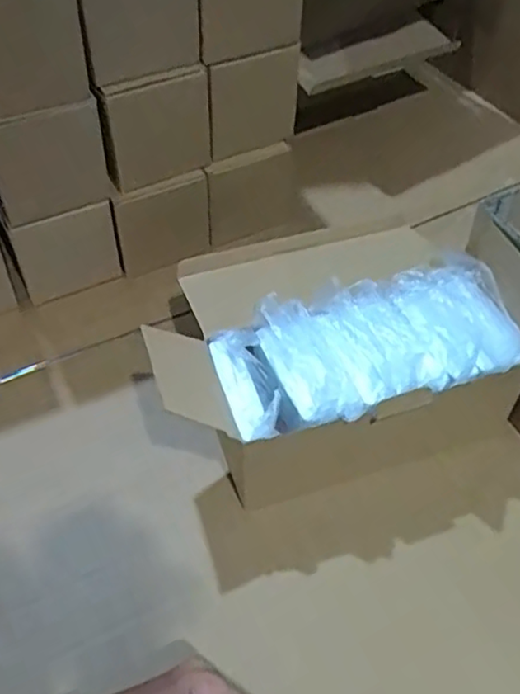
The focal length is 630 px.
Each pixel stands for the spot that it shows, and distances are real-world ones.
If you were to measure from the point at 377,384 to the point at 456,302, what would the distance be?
9.2 centimetres

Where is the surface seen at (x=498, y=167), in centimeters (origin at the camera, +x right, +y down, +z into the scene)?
(28.2, -21.3, 74.7)

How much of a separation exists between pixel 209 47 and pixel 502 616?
0.472 meters

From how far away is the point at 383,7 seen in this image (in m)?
0.740

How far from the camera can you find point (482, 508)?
0.477 metres

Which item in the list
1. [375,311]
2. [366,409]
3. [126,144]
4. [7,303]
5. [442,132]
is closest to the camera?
[366,409]

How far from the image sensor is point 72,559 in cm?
45.6

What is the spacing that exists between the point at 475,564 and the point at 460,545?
1.5cm

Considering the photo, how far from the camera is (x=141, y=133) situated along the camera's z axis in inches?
20.83

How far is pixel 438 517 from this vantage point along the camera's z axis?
0.473 meters

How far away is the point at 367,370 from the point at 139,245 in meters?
0.281

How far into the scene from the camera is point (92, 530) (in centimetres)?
47.0

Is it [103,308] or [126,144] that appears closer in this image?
[126,144]

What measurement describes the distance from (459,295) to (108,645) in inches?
13.44

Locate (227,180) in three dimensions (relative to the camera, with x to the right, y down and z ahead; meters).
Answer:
(-0.031, -0.162, 0.604)

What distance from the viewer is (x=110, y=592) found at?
442 mm

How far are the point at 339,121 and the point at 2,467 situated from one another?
58.7cm

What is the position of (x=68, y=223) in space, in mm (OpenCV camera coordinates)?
(-171, -111, 553)

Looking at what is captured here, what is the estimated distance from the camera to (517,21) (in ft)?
2.540

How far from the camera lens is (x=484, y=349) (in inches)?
17.10

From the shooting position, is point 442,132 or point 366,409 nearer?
point 366,409

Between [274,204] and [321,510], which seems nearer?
[321,510]

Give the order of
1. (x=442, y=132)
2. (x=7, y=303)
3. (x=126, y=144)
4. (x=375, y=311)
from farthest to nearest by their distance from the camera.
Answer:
(x=442, y=132) → (x=7, y=303) → (x=126, y=144) → (x=375, y=311)
